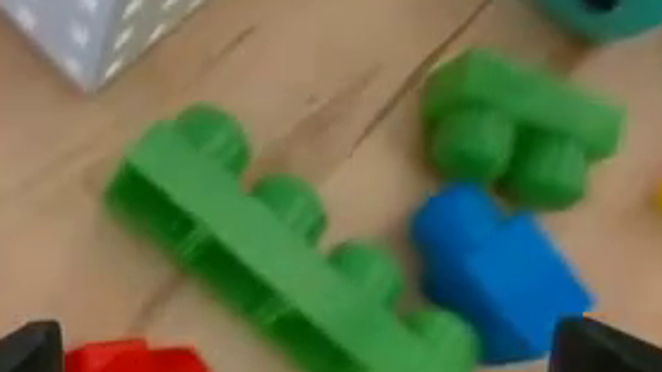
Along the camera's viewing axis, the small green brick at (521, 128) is 28.0 cm out.
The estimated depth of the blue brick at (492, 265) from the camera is 25.0 cm.
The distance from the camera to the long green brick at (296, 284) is 21.9 cm.
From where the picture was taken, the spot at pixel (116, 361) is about 19.3 cm away.
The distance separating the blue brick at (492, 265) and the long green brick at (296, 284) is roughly 6.8 cm.
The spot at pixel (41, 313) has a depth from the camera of 21.9 cm.
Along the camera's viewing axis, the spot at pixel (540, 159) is 28.0 cm out.
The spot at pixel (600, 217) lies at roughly 31.4 cm from the camera.
